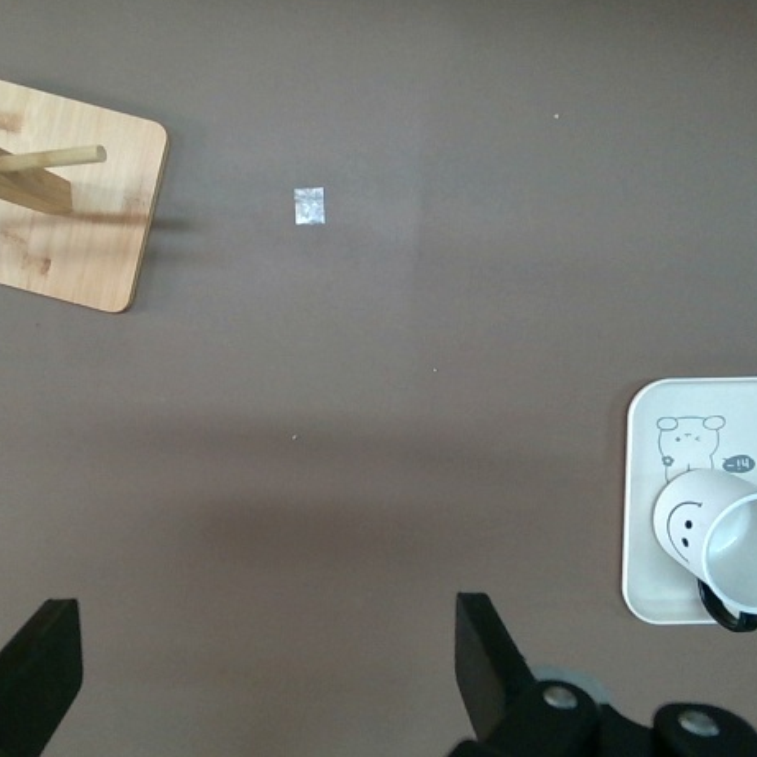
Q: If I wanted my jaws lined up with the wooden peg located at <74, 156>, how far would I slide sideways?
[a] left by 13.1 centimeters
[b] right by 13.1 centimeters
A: [a]
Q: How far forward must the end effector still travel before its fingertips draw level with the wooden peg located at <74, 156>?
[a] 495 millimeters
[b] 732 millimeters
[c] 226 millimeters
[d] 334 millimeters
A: [c]
